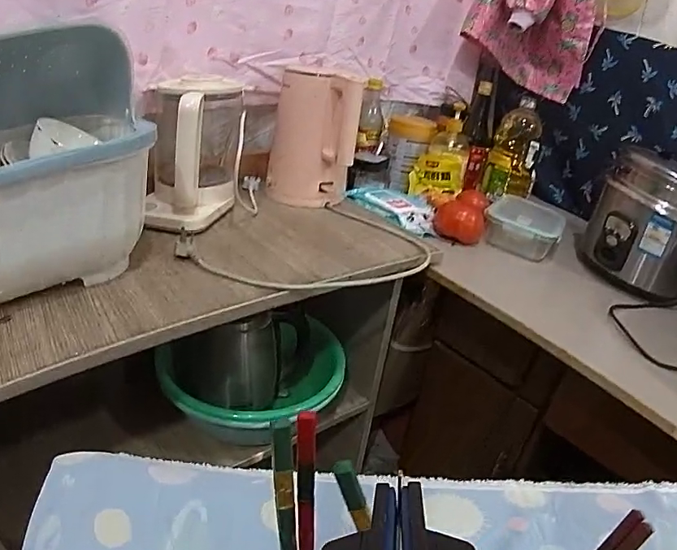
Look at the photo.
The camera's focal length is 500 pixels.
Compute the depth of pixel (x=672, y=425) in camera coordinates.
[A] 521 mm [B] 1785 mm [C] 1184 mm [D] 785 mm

[A] 521 mm

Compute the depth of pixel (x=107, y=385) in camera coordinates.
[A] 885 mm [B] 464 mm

[A] 885 mm

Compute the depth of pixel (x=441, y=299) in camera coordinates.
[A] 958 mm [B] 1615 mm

[A] 958 mm

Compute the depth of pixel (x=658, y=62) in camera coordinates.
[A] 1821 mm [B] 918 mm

[B] 918 mm

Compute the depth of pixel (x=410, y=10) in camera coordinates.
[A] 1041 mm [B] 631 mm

[A] 1041 mm

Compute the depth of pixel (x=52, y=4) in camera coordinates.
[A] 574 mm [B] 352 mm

[A] 574 mm

